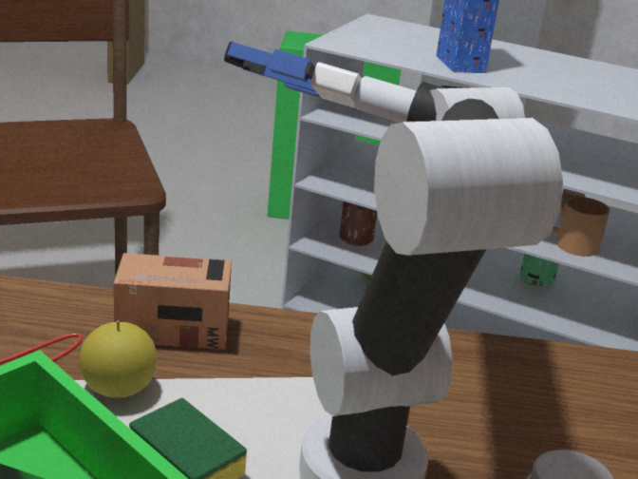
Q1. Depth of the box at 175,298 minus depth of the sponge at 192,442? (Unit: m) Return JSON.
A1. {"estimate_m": 0.15}

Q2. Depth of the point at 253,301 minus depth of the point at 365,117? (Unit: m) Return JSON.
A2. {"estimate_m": 0.44}

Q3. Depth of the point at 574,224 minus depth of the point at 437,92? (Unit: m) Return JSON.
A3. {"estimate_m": 0.59}

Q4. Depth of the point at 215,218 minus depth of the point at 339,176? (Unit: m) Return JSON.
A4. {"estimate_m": 0.73}

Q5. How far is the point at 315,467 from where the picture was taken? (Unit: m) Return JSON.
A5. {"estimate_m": 0.82}

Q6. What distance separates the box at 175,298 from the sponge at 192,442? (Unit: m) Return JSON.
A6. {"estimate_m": 0.20}

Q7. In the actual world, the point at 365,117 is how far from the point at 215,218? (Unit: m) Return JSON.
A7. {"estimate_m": 0.92}

